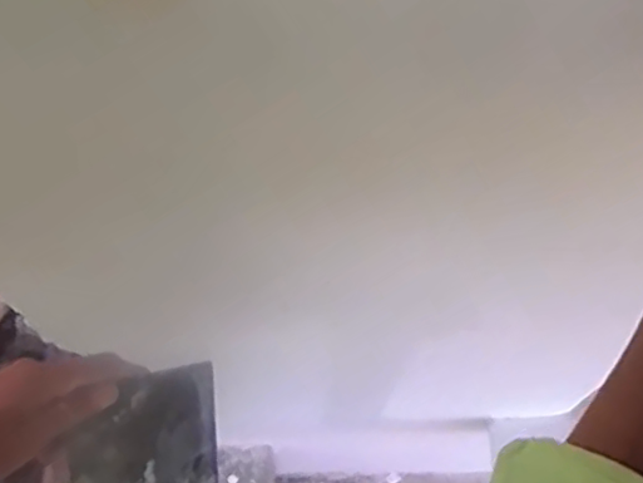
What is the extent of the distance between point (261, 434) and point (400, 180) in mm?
613

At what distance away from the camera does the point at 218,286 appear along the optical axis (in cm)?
144.8

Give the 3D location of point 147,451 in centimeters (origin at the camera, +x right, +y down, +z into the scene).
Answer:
(-12.1, 14.6, 51.2)

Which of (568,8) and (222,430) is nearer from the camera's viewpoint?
(568,8)

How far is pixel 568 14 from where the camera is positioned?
1.150 ft

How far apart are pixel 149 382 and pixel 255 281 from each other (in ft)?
3.091

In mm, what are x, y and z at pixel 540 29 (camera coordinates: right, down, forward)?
(111, -107, 361)

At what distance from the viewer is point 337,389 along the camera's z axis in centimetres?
149.2

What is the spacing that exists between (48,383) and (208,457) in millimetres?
120

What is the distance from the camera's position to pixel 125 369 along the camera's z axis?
0.500 meters

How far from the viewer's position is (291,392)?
1503 mm

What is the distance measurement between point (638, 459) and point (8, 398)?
1.204 feet

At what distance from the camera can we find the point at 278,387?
59.02 inches

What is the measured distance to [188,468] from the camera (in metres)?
0.515

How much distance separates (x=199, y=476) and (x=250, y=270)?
0.927 m

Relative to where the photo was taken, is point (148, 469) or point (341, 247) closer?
point (148, 469)

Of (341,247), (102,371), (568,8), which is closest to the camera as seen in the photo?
(568,8)

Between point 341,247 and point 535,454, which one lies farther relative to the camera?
point 341,247

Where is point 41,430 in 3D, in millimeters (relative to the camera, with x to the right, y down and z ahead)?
(-177, 121, 473)

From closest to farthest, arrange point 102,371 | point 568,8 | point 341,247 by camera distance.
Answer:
point 568,8
point 102,371
point 341,247

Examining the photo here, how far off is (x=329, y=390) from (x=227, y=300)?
28.1cm

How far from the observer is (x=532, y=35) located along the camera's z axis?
36.6cm

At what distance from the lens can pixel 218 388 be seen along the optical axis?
152.5 cm
